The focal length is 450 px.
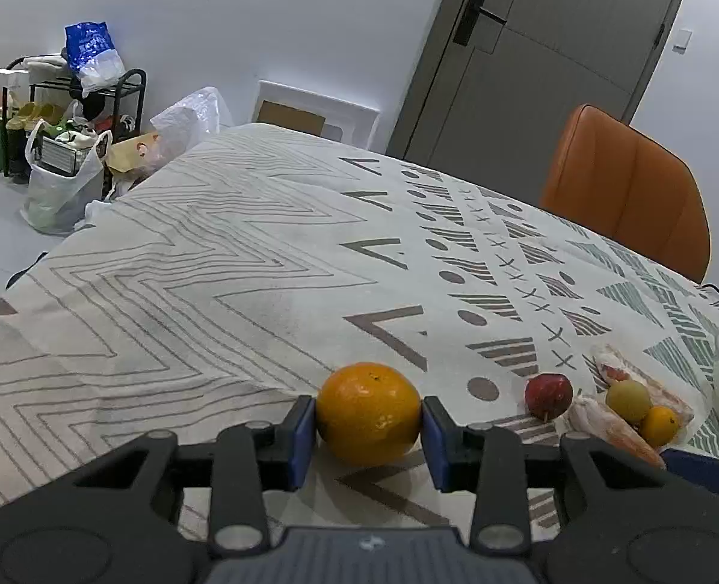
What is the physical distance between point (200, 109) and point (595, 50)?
1491mm

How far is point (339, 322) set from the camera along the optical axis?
21.9cm

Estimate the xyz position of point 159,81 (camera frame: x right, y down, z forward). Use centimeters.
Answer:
(-79.4, -83.2, 150.2)

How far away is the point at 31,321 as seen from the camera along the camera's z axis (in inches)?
6.18

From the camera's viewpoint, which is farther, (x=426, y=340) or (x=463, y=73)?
(x=463, y=73)

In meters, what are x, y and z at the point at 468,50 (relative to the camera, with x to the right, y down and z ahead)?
(0.392, -0.888, 1.435)

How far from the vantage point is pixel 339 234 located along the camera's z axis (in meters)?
0.299

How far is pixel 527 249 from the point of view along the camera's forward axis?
14.84 inches

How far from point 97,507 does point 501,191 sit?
1840mm

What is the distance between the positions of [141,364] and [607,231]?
0.848 meters

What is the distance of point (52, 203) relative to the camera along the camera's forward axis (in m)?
1.268

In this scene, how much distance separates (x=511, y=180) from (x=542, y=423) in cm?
167.2

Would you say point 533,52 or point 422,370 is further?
point 533,52

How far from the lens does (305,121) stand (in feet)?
5.143

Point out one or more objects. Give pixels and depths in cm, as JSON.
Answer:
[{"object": "desk", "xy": [207, 284], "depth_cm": 21.4}, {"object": "round orange mandarin", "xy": [369, 414], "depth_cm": 13.6}]

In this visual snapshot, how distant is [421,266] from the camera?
295mm

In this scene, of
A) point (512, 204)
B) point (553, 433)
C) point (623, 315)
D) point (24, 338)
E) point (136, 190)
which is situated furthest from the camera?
point (512, 204)

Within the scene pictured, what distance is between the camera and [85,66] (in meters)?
1.254
